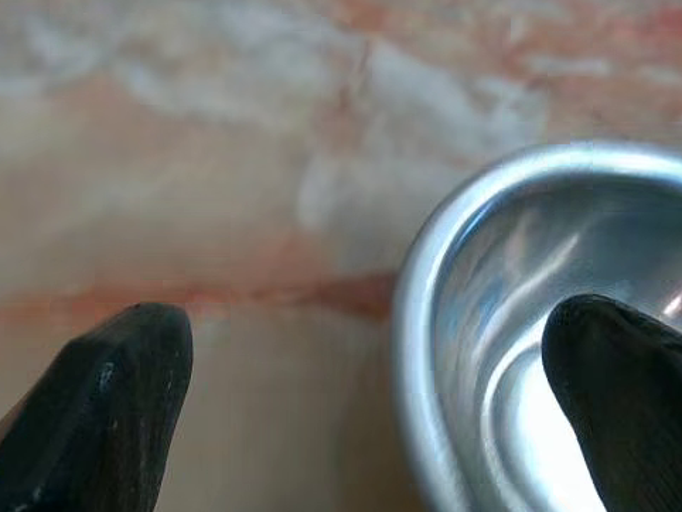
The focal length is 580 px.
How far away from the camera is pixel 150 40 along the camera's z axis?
0.709ft

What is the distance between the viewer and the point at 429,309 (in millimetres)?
107

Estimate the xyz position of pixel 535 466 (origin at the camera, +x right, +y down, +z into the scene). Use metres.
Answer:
(0.046, 0.049, 0.133)

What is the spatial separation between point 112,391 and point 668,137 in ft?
0.736

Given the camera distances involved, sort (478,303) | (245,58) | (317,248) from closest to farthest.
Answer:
(478,303)
(317,248)
(245,58)

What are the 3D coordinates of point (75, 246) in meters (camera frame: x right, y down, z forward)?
(-0.075, -0.002, 0.159)

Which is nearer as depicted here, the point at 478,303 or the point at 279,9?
the point at 478,303

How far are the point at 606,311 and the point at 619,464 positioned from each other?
0.023m

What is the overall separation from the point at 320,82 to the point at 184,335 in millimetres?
140

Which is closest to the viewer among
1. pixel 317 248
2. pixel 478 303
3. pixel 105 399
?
pixel 105 399

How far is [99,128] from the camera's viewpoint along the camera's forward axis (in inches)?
7.37

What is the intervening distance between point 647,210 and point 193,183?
125mm

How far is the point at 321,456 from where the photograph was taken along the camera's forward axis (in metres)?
0.128

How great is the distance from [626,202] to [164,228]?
0.398 feet

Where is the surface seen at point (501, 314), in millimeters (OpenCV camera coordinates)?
(39, 15, 142)

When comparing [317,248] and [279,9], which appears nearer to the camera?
[317,248]

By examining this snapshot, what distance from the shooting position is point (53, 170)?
0.573 ft

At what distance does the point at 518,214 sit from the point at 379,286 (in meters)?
0.048

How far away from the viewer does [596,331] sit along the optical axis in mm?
89

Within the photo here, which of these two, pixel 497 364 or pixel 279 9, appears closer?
pixel 497 364

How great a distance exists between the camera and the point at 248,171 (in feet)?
0.600

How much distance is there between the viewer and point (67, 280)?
152 mm

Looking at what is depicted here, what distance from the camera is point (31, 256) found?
15.6cm
